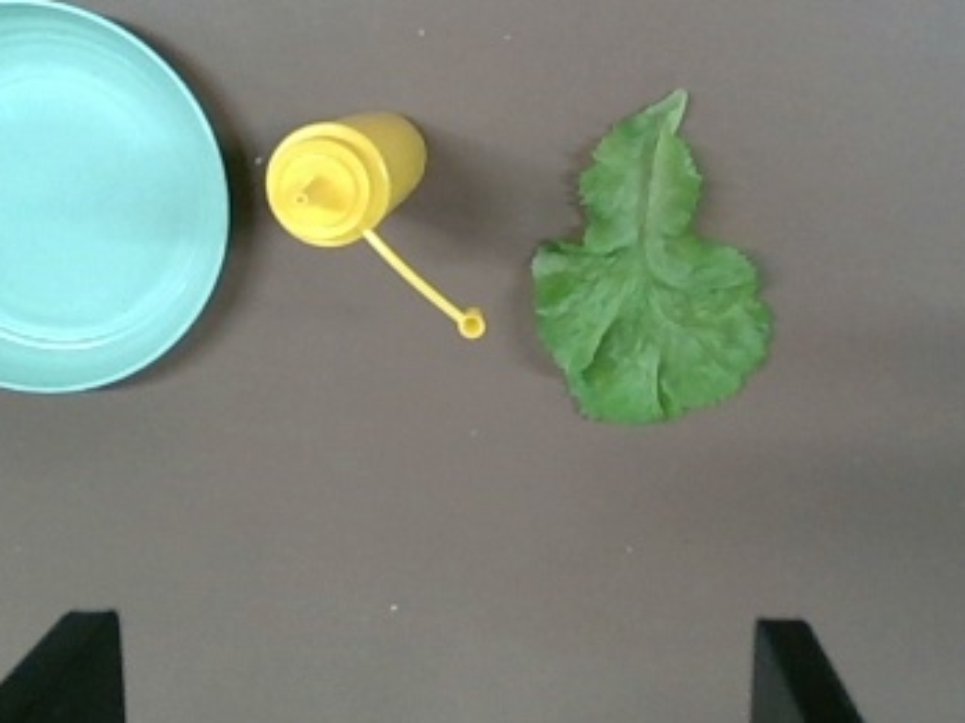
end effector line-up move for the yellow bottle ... left 5.4 cm and up 6.0 cm
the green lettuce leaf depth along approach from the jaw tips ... 38.5 cm
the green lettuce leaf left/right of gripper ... right
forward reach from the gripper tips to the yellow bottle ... 24.3 cm
